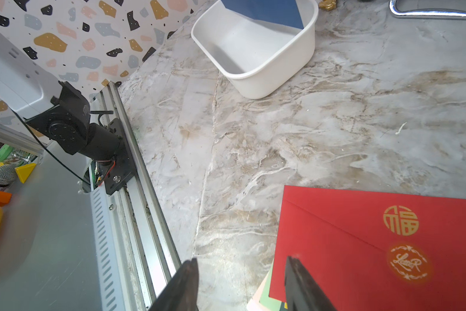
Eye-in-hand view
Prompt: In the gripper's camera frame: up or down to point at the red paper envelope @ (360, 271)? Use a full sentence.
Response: Judging by the wrist camera, the tool tip reaches alignment with the red paper envelope @ (360, 271) by moving down.

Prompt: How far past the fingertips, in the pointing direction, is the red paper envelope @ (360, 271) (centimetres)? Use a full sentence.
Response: Along where the gripper points, the separation between its tips and the red paper envelope @ (360, 271) is 5.4 centimetres.

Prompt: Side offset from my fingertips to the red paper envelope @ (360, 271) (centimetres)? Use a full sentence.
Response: Taken left-right from the claw, the red paper envelope @ (360, 271) is located 10.6 centimetres right.

